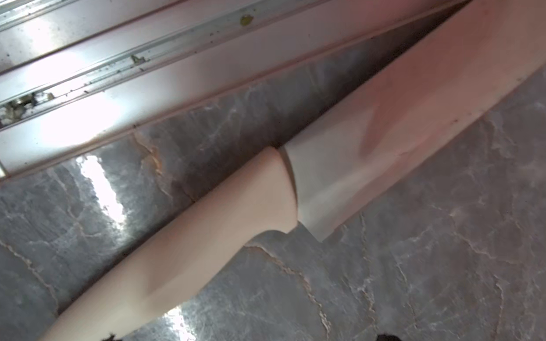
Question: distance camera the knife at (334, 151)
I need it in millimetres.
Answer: 122 millimetres

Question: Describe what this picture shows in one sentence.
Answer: A large knife with a pale handle lies on a grey marbled surface, next to a shiny metal track or frame.

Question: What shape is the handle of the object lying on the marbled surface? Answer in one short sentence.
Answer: The handle is long and gently curved, flaring out where it meets the blade.

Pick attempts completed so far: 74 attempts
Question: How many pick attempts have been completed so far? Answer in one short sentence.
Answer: 74 pick attempts have been completed so far.

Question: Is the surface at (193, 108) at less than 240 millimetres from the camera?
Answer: yes

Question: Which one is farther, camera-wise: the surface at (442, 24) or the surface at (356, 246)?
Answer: the surface at (356, 246)

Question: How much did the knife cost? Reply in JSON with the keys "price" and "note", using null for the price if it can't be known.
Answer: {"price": null, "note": "The photo doesn't show what the knife cost, so I can't tell."}

